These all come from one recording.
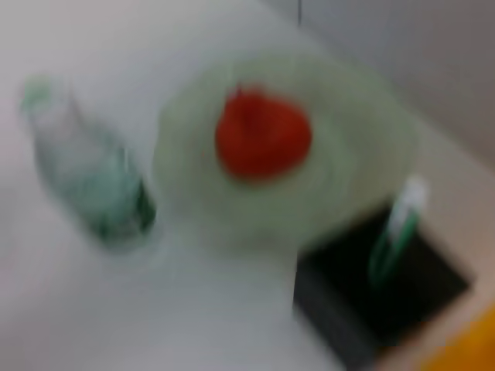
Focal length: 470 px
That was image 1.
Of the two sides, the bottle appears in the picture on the left.
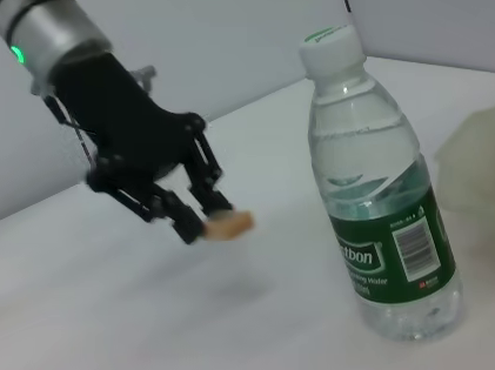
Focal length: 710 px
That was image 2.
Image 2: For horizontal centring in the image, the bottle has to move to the left.
